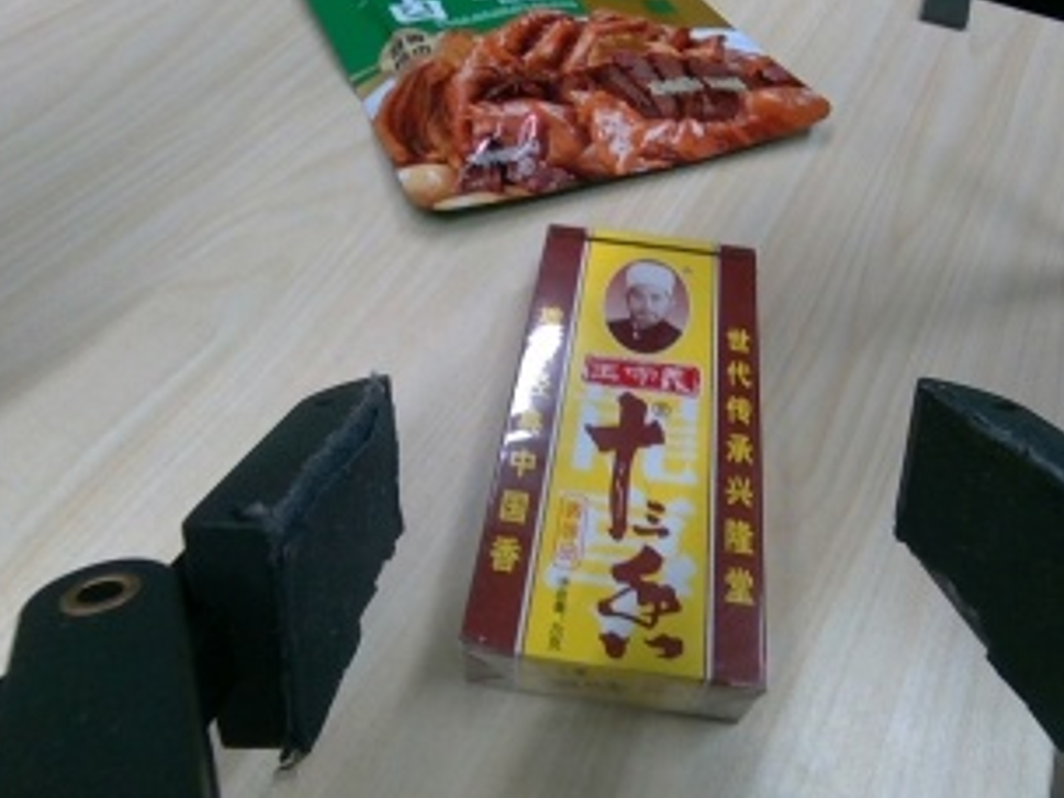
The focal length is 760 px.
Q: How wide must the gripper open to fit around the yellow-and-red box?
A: 5.7 cm
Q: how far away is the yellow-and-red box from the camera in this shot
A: 15.1 cm
